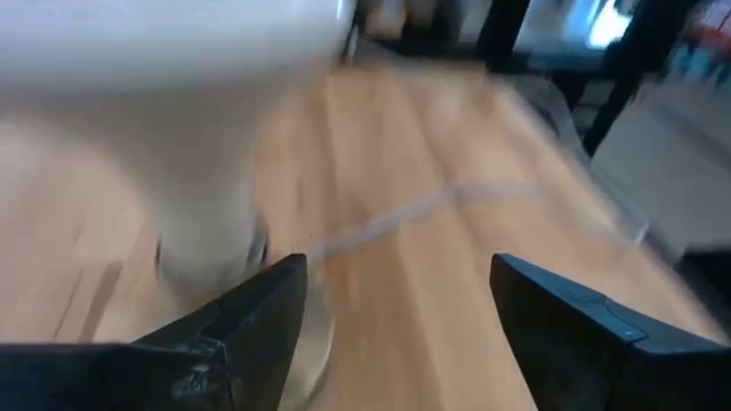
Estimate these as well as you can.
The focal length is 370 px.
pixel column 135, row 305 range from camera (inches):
8.0
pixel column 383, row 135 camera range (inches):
14.2
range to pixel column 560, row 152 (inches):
14.8
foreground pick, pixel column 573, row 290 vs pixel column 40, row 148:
pixel column 573, row 290
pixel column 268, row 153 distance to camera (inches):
12.5
